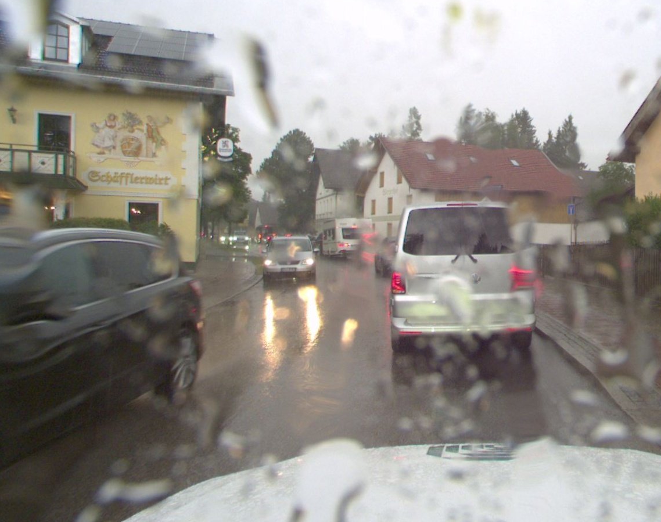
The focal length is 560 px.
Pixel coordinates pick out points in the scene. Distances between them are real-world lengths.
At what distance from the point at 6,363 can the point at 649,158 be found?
1662 centimetres

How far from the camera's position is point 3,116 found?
2196 centimetres

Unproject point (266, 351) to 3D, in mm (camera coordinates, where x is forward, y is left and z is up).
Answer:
(7803, 723, -1143)

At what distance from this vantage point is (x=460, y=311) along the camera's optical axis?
21.6 feet

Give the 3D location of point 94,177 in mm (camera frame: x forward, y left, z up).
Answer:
(22546, 7985, 3007)

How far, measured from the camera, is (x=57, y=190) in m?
21.2

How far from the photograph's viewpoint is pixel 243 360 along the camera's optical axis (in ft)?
25.0

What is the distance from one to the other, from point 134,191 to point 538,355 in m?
19.2

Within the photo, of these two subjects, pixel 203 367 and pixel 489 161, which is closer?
pixel 203 367

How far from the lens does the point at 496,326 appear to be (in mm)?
6435

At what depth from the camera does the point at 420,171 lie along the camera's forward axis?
42320 mm

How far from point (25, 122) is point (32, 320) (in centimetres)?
2039

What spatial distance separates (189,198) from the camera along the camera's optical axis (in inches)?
910

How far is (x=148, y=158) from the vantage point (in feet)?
74.9

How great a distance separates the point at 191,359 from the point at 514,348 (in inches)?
139

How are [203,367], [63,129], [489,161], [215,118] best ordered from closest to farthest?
[203,367] < [63,129] < [215,118] < [489,161]

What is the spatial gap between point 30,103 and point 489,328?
2056 centimetres

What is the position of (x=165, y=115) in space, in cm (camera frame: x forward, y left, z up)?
(2280, 578, 539)

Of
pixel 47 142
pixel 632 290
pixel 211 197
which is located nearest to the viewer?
pixel 632 290

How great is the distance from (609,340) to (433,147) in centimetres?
4145

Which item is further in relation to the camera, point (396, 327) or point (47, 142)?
point (47, 142)

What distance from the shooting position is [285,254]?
20.6 metres

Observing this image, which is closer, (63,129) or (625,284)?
(625,284)
